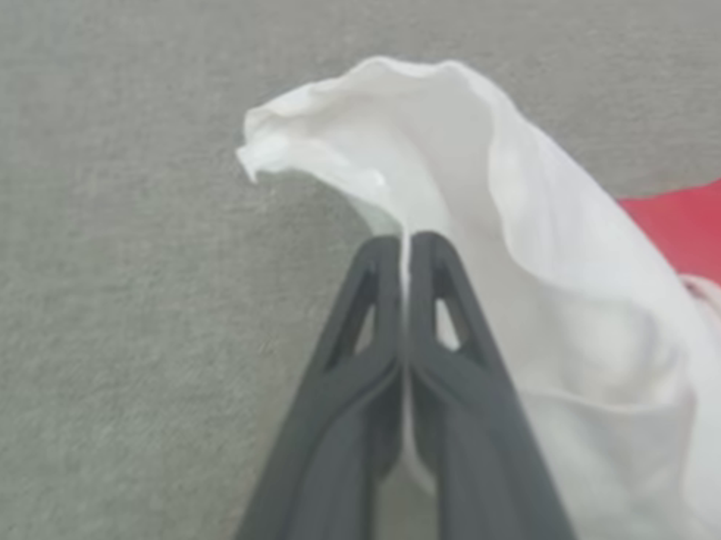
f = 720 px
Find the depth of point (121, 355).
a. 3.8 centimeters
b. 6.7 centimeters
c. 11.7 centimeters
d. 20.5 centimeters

d.

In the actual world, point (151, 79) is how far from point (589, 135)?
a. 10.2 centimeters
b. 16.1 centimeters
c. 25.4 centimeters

b.

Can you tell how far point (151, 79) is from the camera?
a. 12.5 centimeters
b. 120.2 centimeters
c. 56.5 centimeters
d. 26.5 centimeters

d.

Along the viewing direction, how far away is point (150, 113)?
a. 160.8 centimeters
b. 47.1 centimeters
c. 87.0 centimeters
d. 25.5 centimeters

d.

